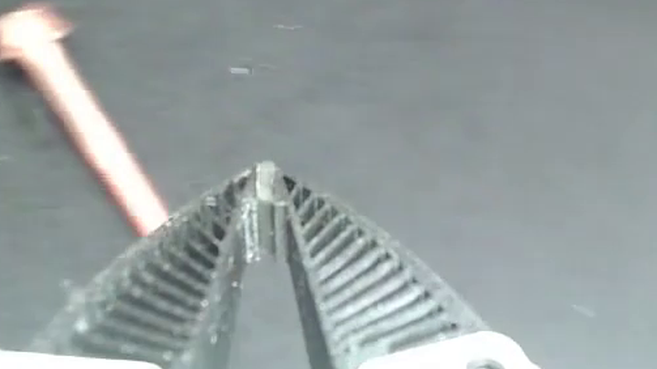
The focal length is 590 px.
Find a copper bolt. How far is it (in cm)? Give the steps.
Pixel: (79, 126)
Opposite edges: (9, 13), (164, 203)
Apparent span = √((164 - 9)² + (203 - 13)²) = 245 px
Actual span ≈ 7.3 cm
Distance = focal length × actual span / apparent span = 590 × 7.3 / 245 = 17.6 cm
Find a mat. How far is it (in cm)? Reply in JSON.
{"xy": [480, 126], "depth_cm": 24.8}
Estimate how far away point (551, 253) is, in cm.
27.0
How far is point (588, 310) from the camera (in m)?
0.281
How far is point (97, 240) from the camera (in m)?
0.188
